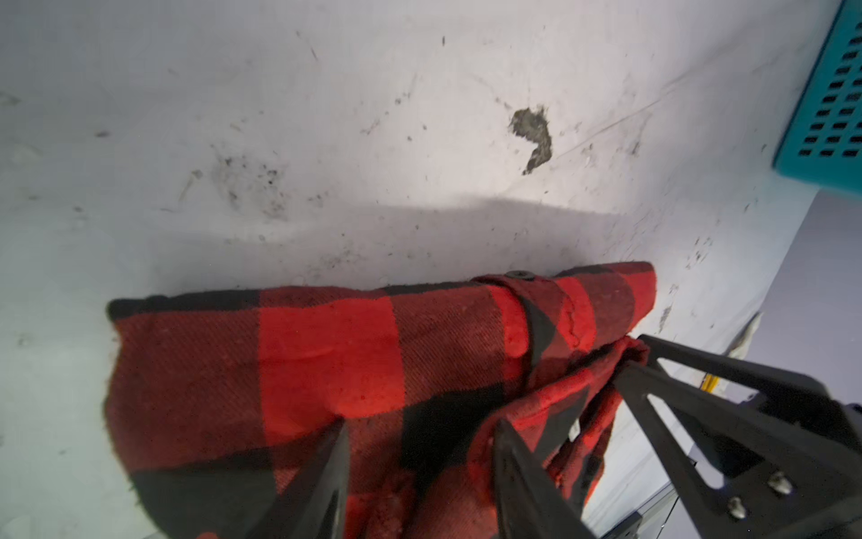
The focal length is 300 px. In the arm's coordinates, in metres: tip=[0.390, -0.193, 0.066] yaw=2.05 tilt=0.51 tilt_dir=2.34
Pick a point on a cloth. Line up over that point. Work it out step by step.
Cloth: at (240, 371)
Spot straight below the gripper: (412, 424)
Gap right in the picture ≈ -0.045 m
Gap up in the picture ≈ 0.029 m
Picture right, in the arm's axes = (cos(yaw), sin(yaw)) = (cos(2.05), sin(2.05)) = (-0.461, 0.887)
Picture up, in the arm's axes = (-sin(yaw), cos(yaw)) = (-0.887, -0.461)
Move = gap right × picture right + gap up × picture up = -0.045 × (-0.461, 0.887) + 0.029 × (-0.887, -0.461) = (-0.005, -0.053) m
Goal = tip + move = (0.390, -0.193) + (-0.005, -0.053) = (0.385, -0.246) m
Length of the move = √((-0.005)² + (-0.053)²) = 0.053 m
Lined up before moving (within 0.02 m)? 0.053 ≥ 0.02, so no
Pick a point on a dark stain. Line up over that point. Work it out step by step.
Dark stain: at (528, 126)
Spot straight below the gripper: (412, 424)
Gap right in the picture ≈ 0.079 m
Gap up in the picture ≈ 0.091 m
Picture right, in the arm's axes = (cos(yaw), sin(yaw)) = (cos(2.05), sin(2.05)) = (-0.461, 0.887)
Picture up, in the arm's axes = (-sin(yaw), cos(yaw)) = (-0.887, -0.461)
Move = gap right × picture right + gap up × picture up = 0.079 × (-0.461, 0.887) + 0.091 × (-0.887, -0.461) = (-0.117, 0.028) m
Goal = tip + move = (0.390, -0.193) + (-0.117, 0.028) = (0.273, -0.165) m
Length of the move = √((-0.117)² + 0.028²) = 0.120 m
Lined up before moving (within 0.02 m)? 0.120 ≥ 0.02, so no
